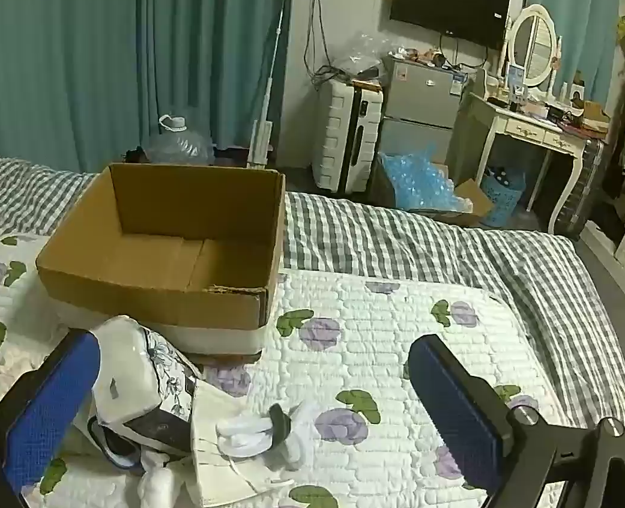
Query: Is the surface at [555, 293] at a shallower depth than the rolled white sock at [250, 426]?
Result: Nope
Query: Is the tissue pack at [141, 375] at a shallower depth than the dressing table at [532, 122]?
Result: Yep
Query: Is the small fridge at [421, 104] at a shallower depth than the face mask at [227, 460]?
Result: Nope
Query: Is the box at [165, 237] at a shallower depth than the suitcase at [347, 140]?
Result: Yep
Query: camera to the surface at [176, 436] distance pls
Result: 23.3 cm
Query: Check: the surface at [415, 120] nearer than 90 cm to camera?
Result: Nope
